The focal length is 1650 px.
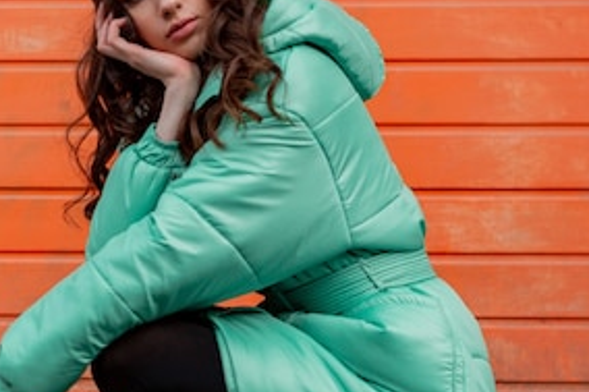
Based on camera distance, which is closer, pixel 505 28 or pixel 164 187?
pixel 164 187

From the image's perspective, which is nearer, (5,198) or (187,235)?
(187,235)

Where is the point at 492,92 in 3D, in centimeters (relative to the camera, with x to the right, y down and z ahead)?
(66, -34, 559)

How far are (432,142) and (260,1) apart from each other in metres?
2.20

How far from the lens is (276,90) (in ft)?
11.0

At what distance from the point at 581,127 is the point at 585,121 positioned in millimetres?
26

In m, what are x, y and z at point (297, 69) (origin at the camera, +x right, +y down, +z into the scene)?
(0.01, -0.26, 3.38)

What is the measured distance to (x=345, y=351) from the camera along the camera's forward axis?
3372 millimetres

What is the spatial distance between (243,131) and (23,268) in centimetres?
245

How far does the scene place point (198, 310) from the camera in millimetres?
3389

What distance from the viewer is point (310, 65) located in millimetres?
3410

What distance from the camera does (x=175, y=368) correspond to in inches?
129

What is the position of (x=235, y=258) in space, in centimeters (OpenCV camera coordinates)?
(-12, 12, 326)

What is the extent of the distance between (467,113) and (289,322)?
7.39 ft

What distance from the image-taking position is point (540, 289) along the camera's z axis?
18.4 ft

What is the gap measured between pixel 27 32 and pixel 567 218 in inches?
75.5

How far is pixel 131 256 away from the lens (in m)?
3.23

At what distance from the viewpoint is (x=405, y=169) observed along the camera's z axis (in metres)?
5.59

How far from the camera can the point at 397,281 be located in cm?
346

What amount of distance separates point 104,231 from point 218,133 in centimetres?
36

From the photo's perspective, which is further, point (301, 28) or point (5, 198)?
point (5, 198)
